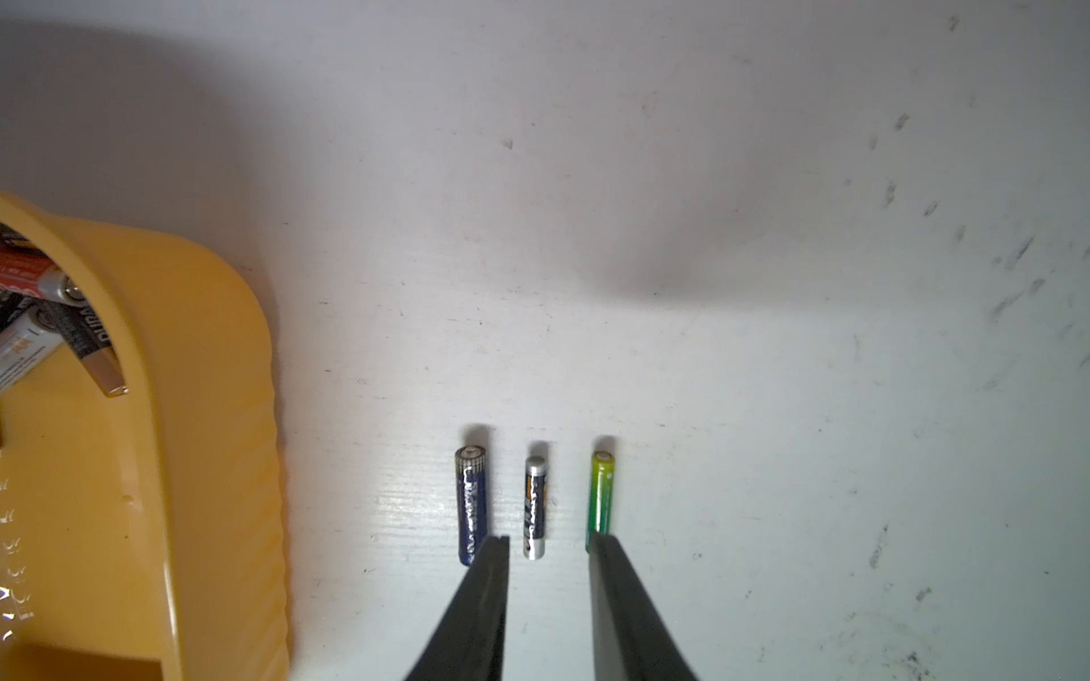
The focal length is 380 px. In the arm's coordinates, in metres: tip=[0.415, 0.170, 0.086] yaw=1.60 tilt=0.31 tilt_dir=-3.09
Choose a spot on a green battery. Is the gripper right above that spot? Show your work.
Green battery: pixel (603, 459)
Spot straight below the gripper: (547, 435)
Offset right in the picture ≈ 0.024 m
Offset up in the picture ≈ -0.008 m
Picture right, in the arm's axes = (cos(yaw), sin(yaw)) = (cos(1.60), sin(1.60)) = (-0.029, 1.000)
Picture up, in the arm's axes = (-sin(yaw), cos(yaw)) = (-1.000, -0.029)
Move = offset right × picture right + offset up × picture up = 0.024 × (-0.029, 1.000) + (-0.008) × (-1.000, -0.029) = (0.007, 0.024) m
Target = tip + move = (0.415, 0.170) + (0.007, 0.024) = (0.422, 0.194) m
Distance to move = √(0.007² + 0.024²) = 0.025 m
Lined up (within 0.02 m)? 0.025 ≥ 0.02, so no
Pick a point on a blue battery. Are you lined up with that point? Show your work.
Blue battery: pixel (471, 469)
Spot straight below the gripper: (547, 435)
Offset right in the picture ≈ -0.031 m
Offset up in the picture ≈ -0.009 m
Picture right, in the arm's axes = (cos(yaw), sin(yaw)) = (cos(1.60), sin(1.60)) = (-0.029, 1.000)
Picture up, in the arm's axes = (-sin(yaw), cos(yaw)) = (-1.000, -0.029)
Move = offset right × picture right + offset up × picture up = -0.031 × (-0.029, 1.000) + (-0.009) × (-1.000, -0.029) = (0.010, -0.031) m
Target = tip + move = (0.415, 0.170) + (0.010, -0.031) = (0.425, 0.139) m
Distance to move = √(0.010² + (-0.031)²) = 0.033 m
Lined up (within 0.02 m)? 0.033 ≥ 0.02, so no
